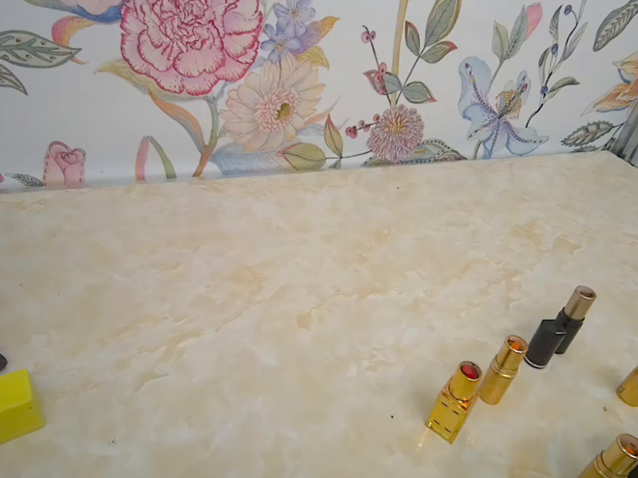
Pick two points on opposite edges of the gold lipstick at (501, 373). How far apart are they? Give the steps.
True size ≈ 5.9 cm
Endpoints: (486, 402), (520, 337)
Apparent size = √((520 − 486)² + (402 − 337)²) = 73 px
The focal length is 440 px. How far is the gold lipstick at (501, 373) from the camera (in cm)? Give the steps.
Distance from the camera = focal length × true size / apparent size = 440 × 5.9 / 73 = 35.6 cm
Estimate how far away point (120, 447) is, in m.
0.30
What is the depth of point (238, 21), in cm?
51.4
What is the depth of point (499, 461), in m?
0.32
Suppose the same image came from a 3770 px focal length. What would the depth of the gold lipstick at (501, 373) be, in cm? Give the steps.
Distance from the camera = focal length × true size / apparent size = 3770 × 5.9 / 73 = 304.7 cm
